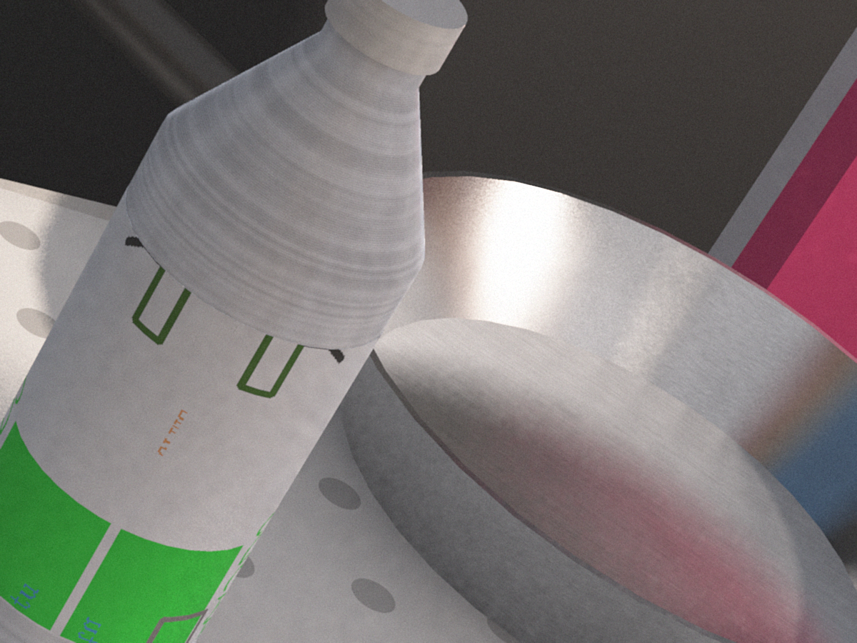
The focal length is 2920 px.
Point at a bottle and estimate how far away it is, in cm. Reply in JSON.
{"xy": [216, 331], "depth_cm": 67.0}
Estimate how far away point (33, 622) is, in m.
0.712
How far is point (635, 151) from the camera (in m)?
1.381
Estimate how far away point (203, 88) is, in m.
0.913
